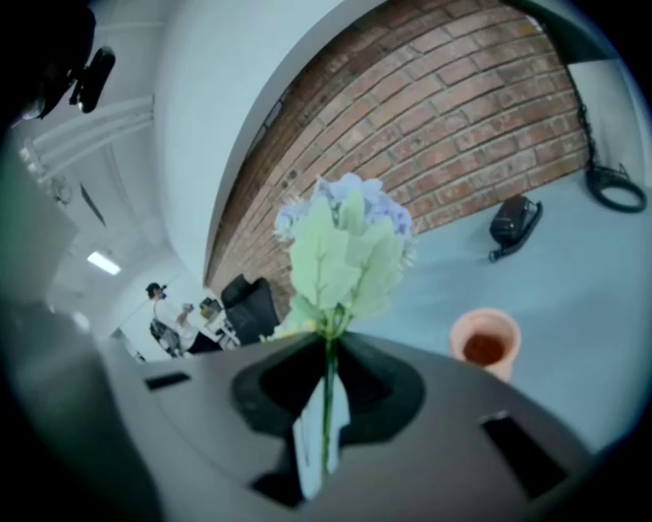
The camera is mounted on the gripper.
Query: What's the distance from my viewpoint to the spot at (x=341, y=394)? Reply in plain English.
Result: I'd estimate 205 millimeters.
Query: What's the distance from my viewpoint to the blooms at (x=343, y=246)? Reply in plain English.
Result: I'd estimate 104 millimeters.
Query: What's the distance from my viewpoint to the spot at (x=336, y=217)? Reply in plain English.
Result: I'd estimate 111 millimeters.
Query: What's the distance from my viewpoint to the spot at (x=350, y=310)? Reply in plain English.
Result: I'd estimate 103 millimeters.
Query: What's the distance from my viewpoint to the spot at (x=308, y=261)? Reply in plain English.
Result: I'd estimate 108 millimeters.
